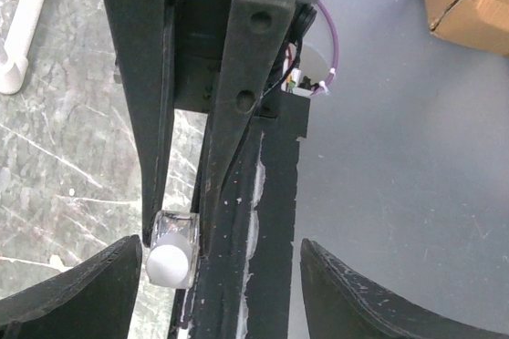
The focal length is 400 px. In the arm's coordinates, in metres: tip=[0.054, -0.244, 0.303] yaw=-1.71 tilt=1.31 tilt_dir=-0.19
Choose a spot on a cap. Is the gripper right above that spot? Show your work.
Cap: pixel (170, 262)
Spot straight below the gripper: (173, 329)
Gap right in the image ≈ -0.018 m
Gap up in the image ≈ -0.002 m
Image right, in the arm's axes = (cos(yaw), sin(yaw)) = (cos(-1.71), sin(-1.71)) = (-0.139, -0.990)
Image up, in the arm's axes = (-sin(yaw), cos(yaw)) = (0.990, -0.139)
Move = gap right · image right + gap up · image up = -0.018 · (-0.139, -0.990) + (-0.002) · (0.990, -0.139) = (0.001, 0.018) m
Target = tip + move = (0.054, -0.244) + (0.001, 0.018) = (0.055, -0.226) m
Distance to move = √(0.001² + 0.018²) = 0.018 m
Lined up (within 0.02 m)? 0.018 < 0.02, so yes
